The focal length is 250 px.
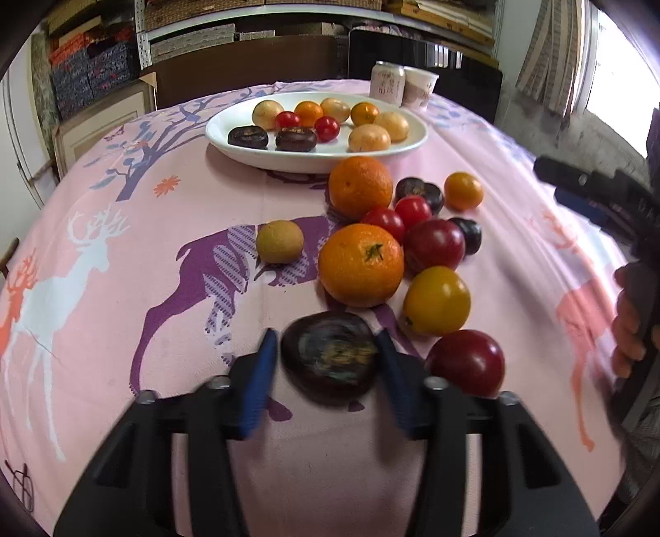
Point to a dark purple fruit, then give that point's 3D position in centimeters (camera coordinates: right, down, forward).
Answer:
(331, 357), at (0.2, 3.5, 10.3)

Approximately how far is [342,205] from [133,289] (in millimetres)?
159

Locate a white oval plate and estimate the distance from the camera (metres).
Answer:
[230,119], 0.266 metres

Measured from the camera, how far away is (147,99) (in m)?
0.69

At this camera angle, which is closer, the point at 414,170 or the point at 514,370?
the point at 514,370

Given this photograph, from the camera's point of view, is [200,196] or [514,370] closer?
[514,370]

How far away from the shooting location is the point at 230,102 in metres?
0.38

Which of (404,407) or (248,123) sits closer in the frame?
(404,407)

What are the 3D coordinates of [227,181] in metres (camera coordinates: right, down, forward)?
(-0.091, -0.083, 0.211)

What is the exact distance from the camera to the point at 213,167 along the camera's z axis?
0.23m

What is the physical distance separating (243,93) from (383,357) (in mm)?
558

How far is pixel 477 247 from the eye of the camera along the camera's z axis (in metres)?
0.16

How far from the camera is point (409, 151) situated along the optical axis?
19.9cm

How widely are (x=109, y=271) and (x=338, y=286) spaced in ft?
0.58

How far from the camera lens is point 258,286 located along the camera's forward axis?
0.15 m

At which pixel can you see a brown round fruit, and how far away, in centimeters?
(280, 241), 14.4 centimeters

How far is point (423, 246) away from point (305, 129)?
0.17 meters

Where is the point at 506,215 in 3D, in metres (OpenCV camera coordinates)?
(0.183, -0.058, 0.204)

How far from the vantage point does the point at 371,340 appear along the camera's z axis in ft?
0.36

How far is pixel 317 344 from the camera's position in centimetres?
10.5
